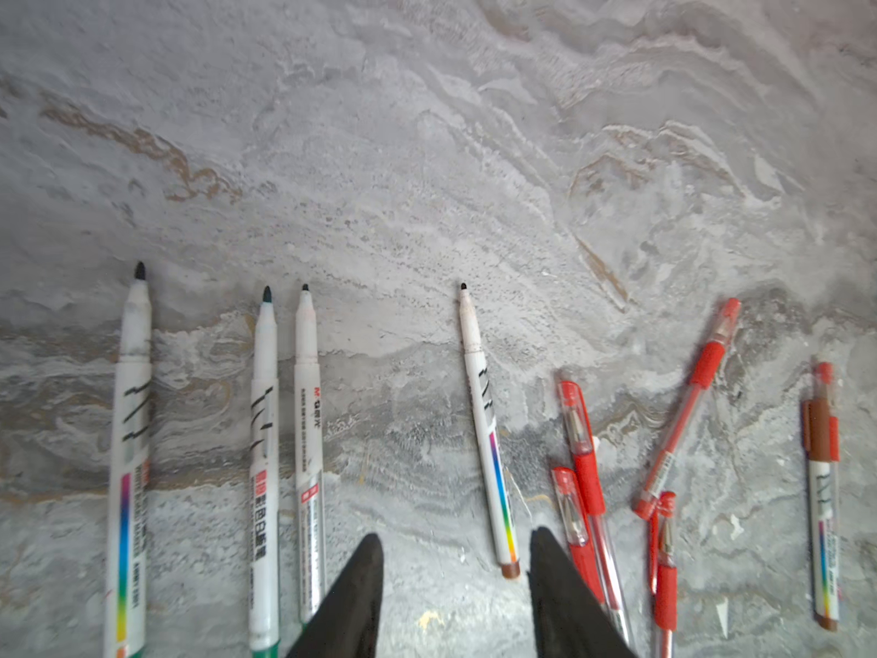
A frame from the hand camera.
[INFO] nearest to gripper (the red pen at pixel (x=720, y=336) | the white marker at pixel (x=263, y=595)): white marker
